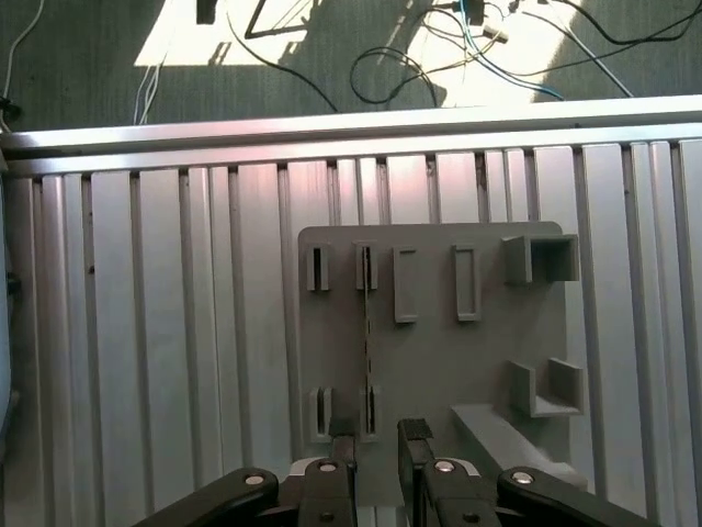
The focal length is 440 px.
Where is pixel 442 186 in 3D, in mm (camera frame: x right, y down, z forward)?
(75, -67, 347)

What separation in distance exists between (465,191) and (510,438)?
186 millimetres

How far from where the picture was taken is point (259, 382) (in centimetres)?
34.2

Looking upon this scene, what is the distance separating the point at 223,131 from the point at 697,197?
385mm

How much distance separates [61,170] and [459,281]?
0.327 meters

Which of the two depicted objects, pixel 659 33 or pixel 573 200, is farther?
pixel 659 33

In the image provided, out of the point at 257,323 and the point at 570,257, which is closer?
the point at 570,257

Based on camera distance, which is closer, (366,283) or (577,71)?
(366,283)

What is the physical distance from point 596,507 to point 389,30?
131.9cm

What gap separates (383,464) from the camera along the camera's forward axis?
333 millimetres

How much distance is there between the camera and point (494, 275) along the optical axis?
1.105ft

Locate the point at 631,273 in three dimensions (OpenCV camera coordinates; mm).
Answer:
(226, 3, 345)

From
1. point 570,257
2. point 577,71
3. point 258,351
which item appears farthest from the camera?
point 577,71

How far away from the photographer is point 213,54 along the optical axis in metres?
1.202

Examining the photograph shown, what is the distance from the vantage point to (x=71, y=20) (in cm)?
121.8

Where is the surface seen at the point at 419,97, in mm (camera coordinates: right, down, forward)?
(195, -477, 1198)

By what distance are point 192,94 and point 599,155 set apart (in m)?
1.132

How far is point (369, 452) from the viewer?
33.4cm

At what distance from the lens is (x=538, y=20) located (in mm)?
1206

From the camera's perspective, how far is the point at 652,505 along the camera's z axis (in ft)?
1.111

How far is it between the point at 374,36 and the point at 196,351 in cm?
112.9

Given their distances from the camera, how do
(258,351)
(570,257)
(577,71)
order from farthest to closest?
(577,71) > (258,351) > (570,257)

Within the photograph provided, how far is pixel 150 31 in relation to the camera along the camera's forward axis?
1208mm
